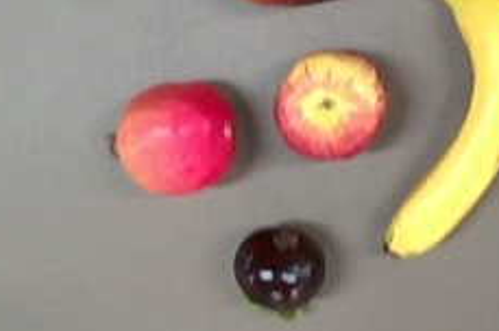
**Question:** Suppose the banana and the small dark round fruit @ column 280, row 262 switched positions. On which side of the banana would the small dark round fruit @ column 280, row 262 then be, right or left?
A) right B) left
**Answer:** A) right

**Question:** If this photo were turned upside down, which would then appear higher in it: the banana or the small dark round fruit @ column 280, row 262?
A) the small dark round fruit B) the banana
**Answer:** A) the small dark round fruit

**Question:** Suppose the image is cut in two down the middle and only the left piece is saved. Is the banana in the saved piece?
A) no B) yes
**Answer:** A) no

